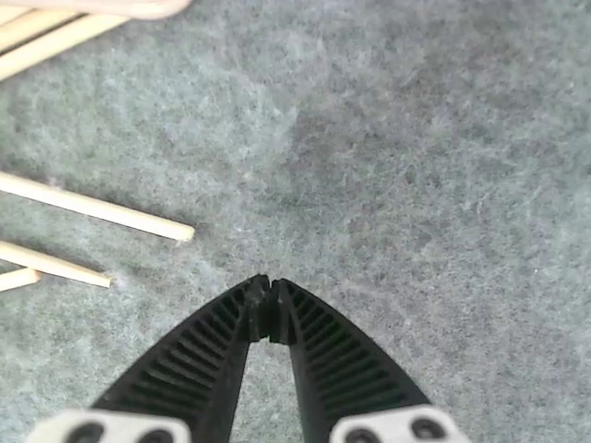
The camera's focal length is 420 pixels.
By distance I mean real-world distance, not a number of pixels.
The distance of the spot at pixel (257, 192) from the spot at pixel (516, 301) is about 99 millimeters.
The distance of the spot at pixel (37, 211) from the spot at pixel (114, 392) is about 89 millimeters.
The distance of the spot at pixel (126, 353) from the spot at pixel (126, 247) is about 41 millimeters.
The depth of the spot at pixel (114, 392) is 81 millimeters.
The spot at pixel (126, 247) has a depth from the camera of 144 millimeters.
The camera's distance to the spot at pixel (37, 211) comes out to 142 millimeters.
